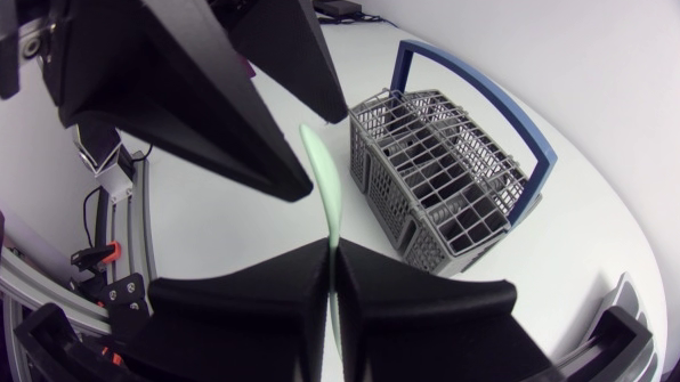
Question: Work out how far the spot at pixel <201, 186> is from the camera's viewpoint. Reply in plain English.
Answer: 397 mm, roughly.

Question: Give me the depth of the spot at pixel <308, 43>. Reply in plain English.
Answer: 111 mm from the camera.

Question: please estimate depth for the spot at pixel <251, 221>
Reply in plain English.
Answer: Close to 358 mm.

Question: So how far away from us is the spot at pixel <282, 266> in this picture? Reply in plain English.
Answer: Looks like 66 mm.

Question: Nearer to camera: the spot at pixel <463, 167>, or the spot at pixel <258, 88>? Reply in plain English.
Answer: The spot at pixel <463, 167> is closest.

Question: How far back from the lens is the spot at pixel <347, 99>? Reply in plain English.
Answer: 526 mm.

